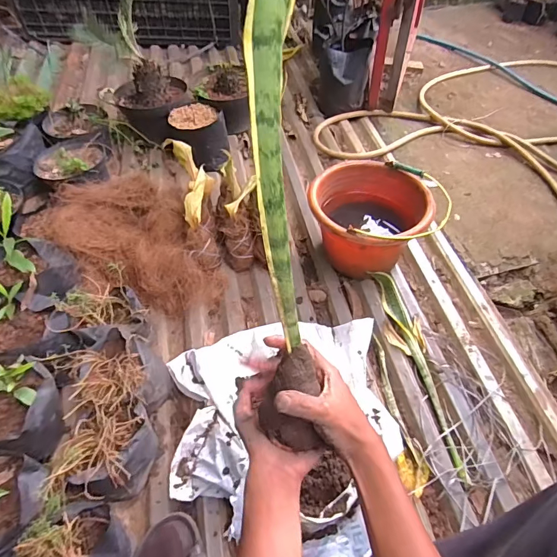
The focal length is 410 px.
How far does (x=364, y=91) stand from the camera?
137.2cm

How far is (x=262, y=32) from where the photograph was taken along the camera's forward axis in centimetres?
28.7

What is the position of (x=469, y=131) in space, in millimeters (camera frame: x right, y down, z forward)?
(678, -521, 1373)

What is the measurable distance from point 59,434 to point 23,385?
11.1cm

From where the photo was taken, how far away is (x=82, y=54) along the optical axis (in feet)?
5.45

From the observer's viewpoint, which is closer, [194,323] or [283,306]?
[283,306]

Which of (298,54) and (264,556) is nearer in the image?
(264,556)

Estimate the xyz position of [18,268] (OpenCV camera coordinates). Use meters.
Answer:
(-0.512, -0.022, 0.859)

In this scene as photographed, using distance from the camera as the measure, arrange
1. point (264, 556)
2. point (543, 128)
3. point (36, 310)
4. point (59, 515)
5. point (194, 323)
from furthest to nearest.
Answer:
1. point (543, 128)
2. point (194, 323)
3. point (36, 310)
4. point (59, 515)
5. point (264, 556)

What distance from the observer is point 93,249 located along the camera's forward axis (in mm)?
922

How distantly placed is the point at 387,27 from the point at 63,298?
1187 mm

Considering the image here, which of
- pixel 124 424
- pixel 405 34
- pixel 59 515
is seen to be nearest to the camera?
pixel 59 515

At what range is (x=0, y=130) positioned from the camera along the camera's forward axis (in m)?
1.00

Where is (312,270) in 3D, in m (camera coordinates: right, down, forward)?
(0.089, -0.021, 1.024)

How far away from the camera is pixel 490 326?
2.928ft

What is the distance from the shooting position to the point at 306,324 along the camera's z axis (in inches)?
35.10

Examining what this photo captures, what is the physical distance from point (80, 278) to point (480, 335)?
0.88 meters

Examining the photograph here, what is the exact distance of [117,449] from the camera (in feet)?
2.20

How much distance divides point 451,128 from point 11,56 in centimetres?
170.9

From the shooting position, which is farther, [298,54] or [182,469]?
[298,54]

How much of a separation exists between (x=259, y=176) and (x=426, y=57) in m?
1.98

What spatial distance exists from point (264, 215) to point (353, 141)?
1105 millimetres

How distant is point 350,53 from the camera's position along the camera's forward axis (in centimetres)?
130.5
